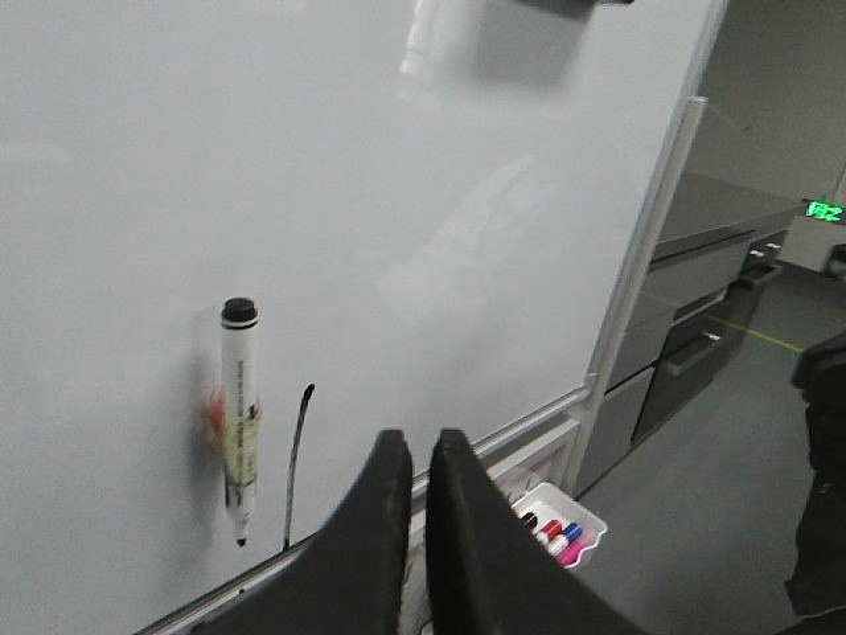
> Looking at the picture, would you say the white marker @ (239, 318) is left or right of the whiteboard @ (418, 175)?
left
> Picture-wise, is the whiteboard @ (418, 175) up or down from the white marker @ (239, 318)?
up
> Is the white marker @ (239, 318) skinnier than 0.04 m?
yes
